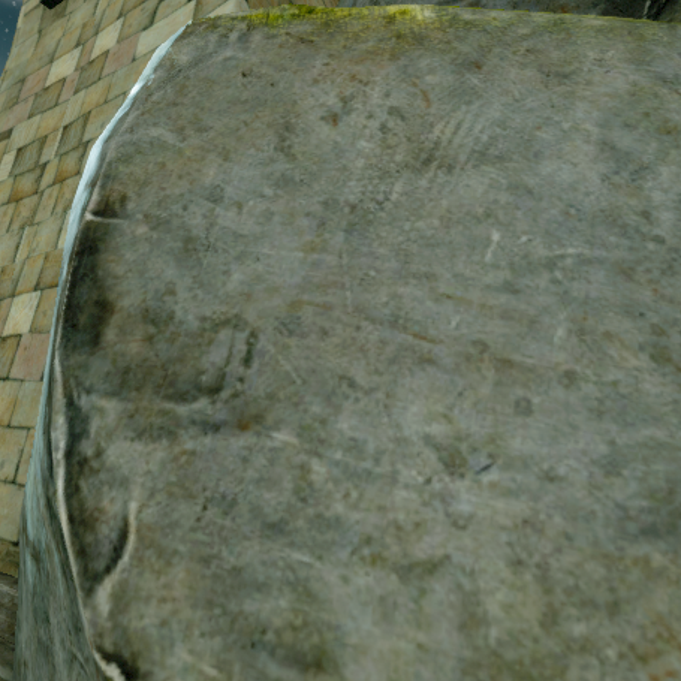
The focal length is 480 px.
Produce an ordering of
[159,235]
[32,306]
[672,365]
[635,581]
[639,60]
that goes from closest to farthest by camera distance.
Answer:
1. [635,581]
2. [672,365]
3. [159,235]
4. [639,60]
5. [32,306]

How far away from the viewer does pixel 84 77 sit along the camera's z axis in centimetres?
405

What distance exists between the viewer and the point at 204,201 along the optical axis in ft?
3.66

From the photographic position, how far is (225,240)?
1.07m

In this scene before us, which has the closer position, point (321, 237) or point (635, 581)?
point (635, 581)

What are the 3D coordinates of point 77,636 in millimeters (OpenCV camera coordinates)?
(-492, 555, 824)

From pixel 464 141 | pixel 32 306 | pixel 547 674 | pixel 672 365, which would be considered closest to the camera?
pixel 547 674

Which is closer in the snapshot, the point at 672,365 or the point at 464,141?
the point at 672,365

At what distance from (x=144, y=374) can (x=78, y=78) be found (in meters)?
4.37

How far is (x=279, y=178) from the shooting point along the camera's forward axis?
1133 mm

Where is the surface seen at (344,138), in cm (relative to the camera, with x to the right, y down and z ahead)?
(1, -48, 117)

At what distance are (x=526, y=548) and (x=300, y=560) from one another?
370 millimetres

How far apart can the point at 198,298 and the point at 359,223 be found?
1.27 ft

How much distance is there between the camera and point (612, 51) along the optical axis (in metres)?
1.29

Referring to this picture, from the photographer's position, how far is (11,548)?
8.04 feet

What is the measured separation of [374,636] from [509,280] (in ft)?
2.29

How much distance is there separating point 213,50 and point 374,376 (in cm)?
110

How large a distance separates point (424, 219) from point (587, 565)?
0.71 metres

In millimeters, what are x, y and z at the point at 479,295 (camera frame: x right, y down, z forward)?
(271, -86, 991)

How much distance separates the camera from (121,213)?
113 cm

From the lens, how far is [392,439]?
0.88 meters

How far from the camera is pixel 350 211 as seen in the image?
42.6 inches
